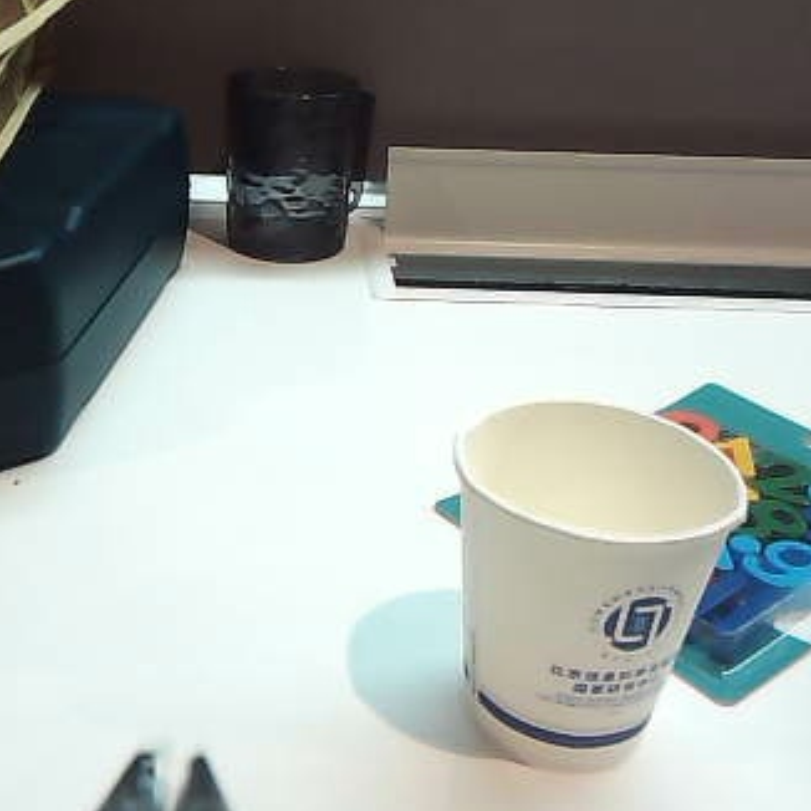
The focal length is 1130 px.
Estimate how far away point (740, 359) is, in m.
0.563
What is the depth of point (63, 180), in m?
0.497
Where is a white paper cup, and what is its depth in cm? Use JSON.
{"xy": [600, 508], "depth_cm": 34.0}
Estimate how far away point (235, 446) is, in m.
0.472
